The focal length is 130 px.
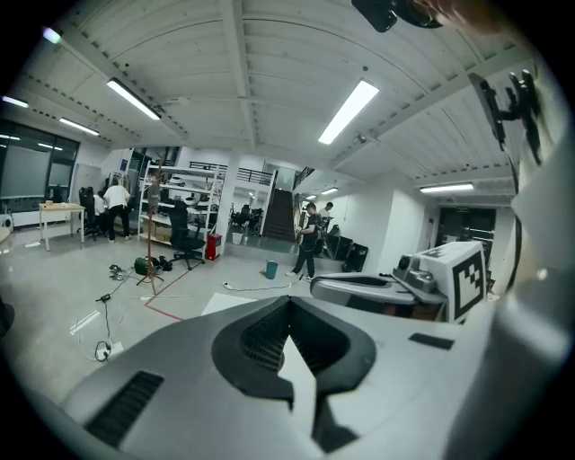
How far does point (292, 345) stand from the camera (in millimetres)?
453
